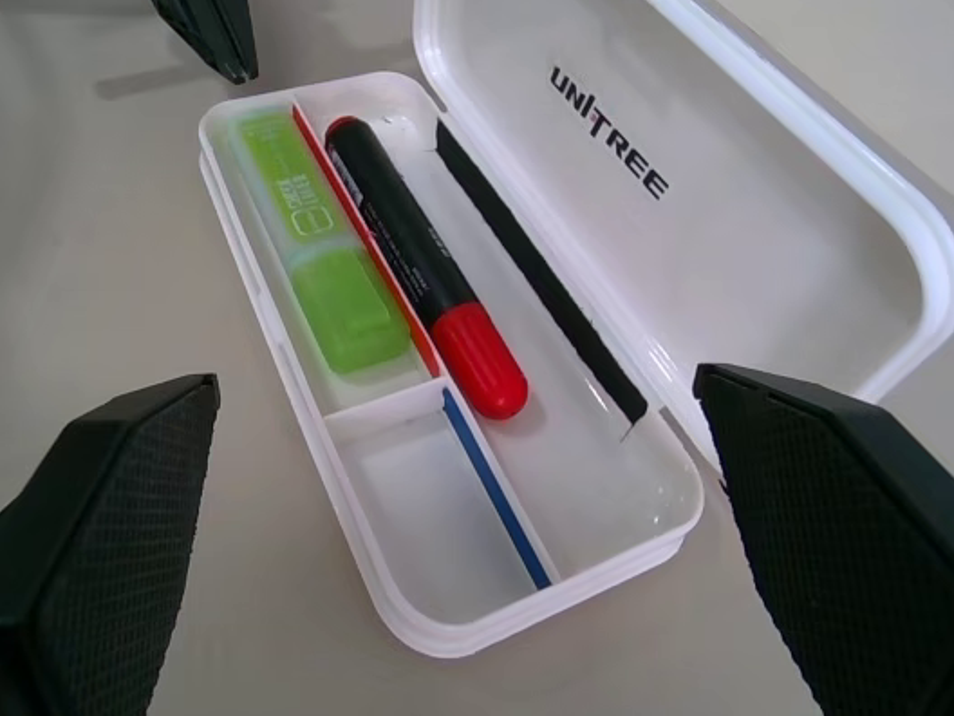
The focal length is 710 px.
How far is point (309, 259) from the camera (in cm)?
23.2
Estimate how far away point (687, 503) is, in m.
0.183
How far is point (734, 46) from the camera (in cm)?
14.3
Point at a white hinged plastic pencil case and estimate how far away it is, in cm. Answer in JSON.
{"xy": [495, 610], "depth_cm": 17.7}
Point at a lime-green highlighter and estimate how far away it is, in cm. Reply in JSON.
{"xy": [311, 243], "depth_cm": 23.7}
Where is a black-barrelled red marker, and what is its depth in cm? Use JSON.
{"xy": [420, 266], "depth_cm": 22.6}
